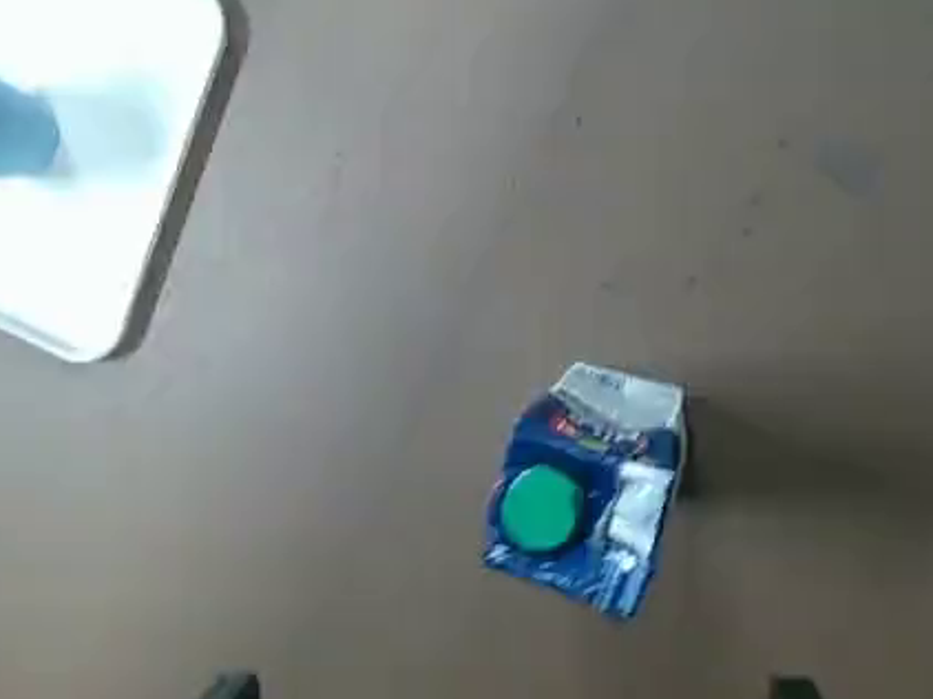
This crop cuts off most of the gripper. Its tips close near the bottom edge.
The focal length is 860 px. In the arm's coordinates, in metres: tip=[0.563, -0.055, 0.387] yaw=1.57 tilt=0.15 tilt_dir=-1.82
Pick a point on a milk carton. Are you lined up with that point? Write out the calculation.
Milk carton: pixel (589, 489)
Spot straight below the gripper: (619, 483)
Error right in the image ~ -0.013 m
Error up in the image ~ -0.004 m
Image right, in the arm's axes = (cos(yaw), sin(yaw)) = (cos(1.57), sin(1.57)) = (0.001, 1.000)
Image up, in the arm's axes = (-sin(yaw), cos(yaw)) = (-1.000, 0.001)
Move = error right * image right + error up * image up = -0.013 * (0.001, 1.000) + (-0.004) * (-1.000, 0.001) = (0.004, -0.013) m
Goal = tip + move = (0.563, -0.055) + (0.004, -0.013) = (0.567, -0.068) m
Distance to move = sqrt(0.004**2 + (-0.013)**2) = 0.014 m
Lined up (within 0.02 m)? 0.014 < 0.02, so yes
